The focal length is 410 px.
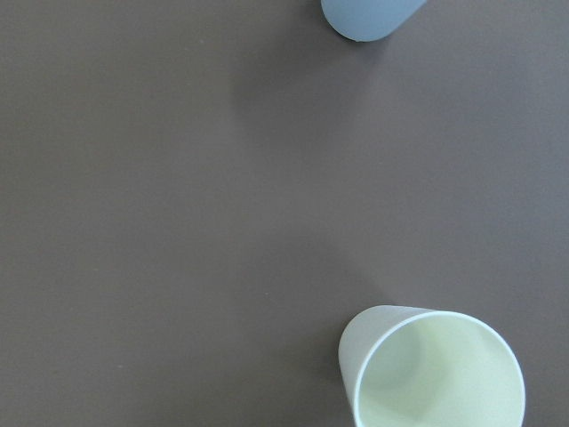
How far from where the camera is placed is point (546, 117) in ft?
0.927

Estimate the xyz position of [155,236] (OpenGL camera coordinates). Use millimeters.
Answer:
(-80, -13, -256)

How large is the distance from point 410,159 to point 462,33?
0.096m

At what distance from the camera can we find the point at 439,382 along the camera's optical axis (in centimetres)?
23.6

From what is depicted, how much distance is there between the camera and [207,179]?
0.856ft

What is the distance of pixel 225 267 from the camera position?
0.847 ft

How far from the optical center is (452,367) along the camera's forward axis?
9.03 inches

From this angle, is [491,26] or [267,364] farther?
[491,26]

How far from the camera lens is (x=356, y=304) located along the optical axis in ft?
0.863

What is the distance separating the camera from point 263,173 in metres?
0.264

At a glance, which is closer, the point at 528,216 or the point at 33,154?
the point at 33,154

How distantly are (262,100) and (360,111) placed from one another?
6.4cm

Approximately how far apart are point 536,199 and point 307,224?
157 mm

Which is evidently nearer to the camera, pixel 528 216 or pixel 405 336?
pixel 405 336

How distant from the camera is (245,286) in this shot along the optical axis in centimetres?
25.8

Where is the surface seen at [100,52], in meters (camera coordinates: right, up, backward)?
(-0.117, 0.103, -0.261)

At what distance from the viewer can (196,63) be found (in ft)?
0.872

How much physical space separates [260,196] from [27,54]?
0.559 ft

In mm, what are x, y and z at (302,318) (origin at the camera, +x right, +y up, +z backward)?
(11, -64, -260)

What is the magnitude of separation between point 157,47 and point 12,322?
0.191m

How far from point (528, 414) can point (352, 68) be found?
0.832 ft
